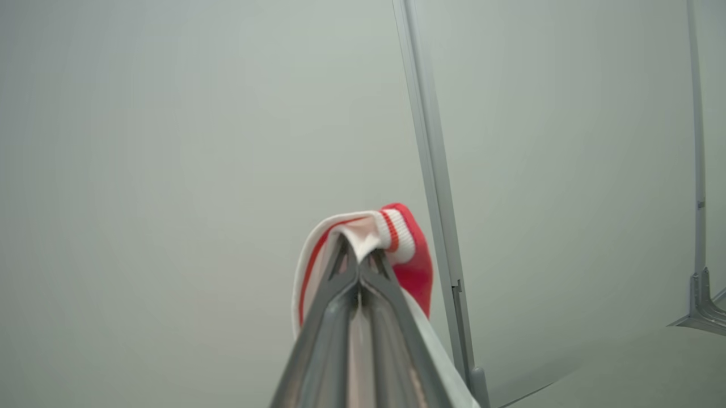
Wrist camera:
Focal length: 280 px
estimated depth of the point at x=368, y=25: 23.2 inches
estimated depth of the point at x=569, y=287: 31.3 inches
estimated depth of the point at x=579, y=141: 30.3 inches
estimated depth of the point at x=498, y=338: 29.3 inches
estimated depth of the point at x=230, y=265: 21.5 inches
